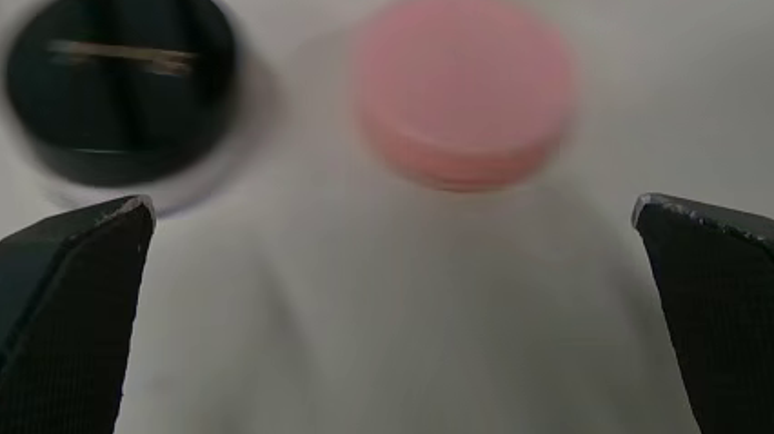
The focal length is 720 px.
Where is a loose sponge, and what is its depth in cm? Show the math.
Position in the image: (462, 86)
Endpoints: (351, 89), (575, 89)
Apparent size = 575 − 351 = 224 px
True size ≈ 4.9 cm
Distance = focal length × true size ÷ apparent size = 720 × 4.9 ÷ 224 = 15.8 cm
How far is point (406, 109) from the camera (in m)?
0.155
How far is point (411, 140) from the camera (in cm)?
15.2
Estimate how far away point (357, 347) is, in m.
0.131
